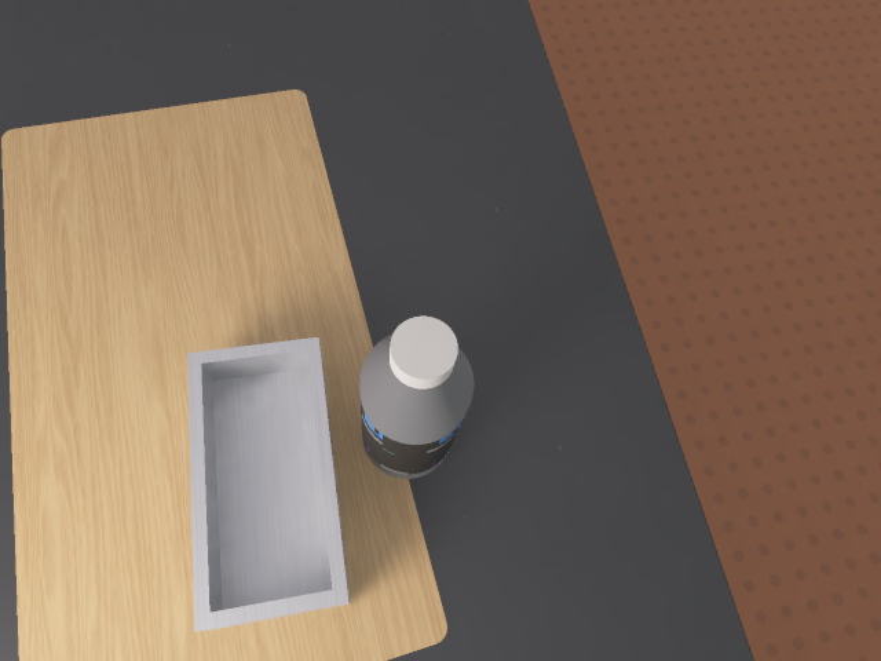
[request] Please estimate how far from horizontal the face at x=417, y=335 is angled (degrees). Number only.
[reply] 0
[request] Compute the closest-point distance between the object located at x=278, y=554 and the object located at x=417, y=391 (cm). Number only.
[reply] 1.9
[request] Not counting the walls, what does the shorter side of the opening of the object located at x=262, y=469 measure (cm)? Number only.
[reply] 6.2
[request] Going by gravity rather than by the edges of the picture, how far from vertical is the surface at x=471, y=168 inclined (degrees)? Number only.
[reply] 90
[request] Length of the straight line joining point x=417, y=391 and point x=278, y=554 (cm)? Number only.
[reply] 15.3
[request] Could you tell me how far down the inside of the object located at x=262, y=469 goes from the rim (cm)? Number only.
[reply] 3.1
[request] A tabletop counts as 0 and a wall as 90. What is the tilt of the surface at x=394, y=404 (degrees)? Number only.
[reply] 62
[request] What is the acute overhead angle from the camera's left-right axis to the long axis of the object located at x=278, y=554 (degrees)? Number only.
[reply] 80
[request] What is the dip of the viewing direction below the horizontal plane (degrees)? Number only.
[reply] 65
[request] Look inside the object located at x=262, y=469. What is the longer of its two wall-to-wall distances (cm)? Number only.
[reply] 13.8
